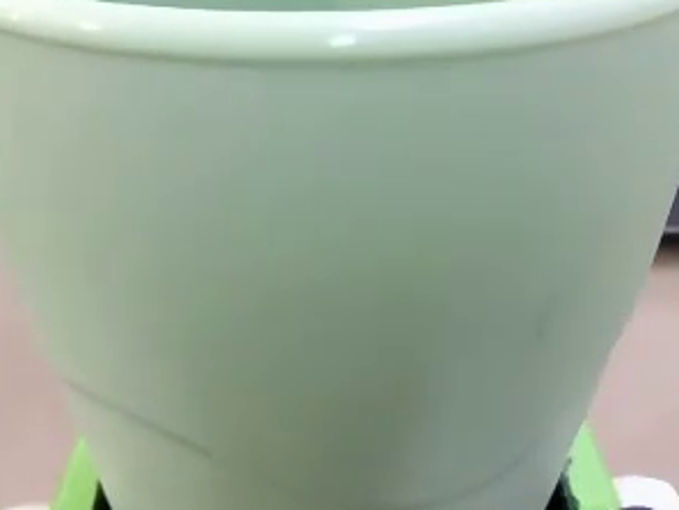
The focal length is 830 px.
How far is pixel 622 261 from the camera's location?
0.240 ft

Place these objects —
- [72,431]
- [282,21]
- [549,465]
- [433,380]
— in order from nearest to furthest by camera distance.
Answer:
[282,21]
[433,380]
[549,465]
[72,431]

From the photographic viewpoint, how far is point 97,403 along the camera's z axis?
0.081 m

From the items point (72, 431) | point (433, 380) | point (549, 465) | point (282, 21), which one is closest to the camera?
point (282, 21)

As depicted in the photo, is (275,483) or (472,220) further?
(275,483)

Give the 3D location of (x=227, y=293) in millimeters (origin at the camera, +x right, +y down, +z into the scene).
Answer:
(-8, 3, 62)

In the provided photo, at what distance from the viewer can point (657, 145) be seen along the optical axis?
6.4 cm

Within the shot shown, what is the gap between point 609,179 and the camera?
0.206ft

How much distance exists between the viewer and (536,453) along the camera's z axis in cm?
8.9

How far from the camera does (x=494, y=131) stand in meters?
0.054

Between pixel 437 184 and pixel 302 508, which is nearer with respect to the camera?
pixel 437 184

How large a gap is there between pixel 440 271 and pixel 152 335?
0.024m

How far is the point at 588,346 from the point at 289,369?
3.1 centimetres

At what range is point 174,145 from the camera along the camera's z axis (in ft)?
0.176

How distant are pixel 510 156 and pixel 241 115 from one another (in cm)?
1.9

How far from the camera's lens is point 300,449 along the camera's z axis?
0.075 m

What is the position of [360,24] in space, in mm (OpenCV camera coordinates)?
(1, -14, 49)

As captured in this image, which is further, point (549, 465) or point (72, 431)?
point (72, 431)

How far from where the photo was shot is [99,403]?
3.18 inches

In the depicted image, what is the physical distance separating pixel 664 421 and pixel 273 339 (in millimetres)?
257

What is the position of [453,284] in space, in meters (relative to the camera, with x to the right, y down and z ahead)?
(0.009, 0.002, 0.063)

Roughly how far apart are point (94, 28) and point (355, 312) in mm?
28

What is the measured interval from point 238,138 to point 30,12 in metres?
0.016
